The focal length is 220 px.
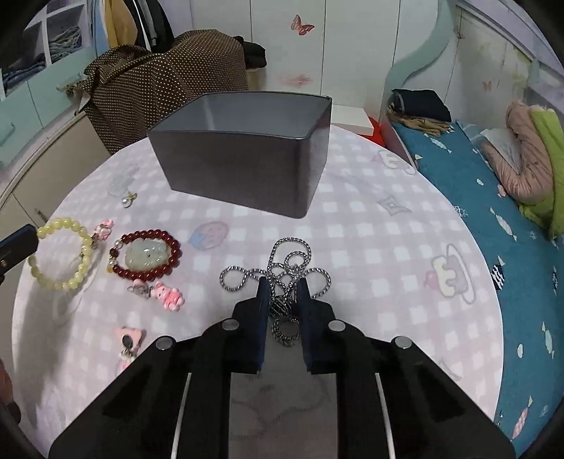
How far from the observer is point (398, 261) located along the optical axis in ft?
0.458

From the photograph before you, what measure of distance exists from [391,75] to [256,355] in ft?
4.485

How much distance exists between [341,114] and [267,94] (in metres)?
1.011

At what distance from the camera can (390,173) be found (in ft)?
0.660

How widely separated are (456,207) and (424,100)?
0.643m

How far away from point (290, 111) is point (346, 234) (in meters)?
0.127

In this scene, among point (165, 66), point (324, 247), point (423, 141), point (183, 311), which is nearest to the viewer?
point (183, 311)

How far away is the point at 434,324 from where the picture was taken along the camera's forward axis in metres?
0.107

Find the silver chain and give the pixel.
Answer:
(282, 272)

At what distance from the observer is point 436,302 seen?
0.117 metres

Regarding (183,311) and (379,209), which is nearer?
(183,311)

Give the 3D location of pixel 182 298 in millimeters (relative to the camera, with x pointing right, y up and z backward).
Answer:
(-66, -45, -128)

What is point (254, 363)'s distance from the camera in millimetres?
63

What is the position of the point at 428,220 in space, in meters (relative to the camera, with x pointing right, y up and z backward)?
(0.130, 0.009, -0.161)

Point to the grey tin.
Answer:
(243, 148)

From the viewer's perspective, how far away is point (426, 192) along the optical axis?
0.183 meters

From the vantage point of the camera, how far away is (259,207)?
0.566 feet

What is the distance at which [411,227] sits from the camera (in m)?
0.157

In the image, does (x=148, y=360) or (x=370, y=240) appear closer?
(x=148, y=360)
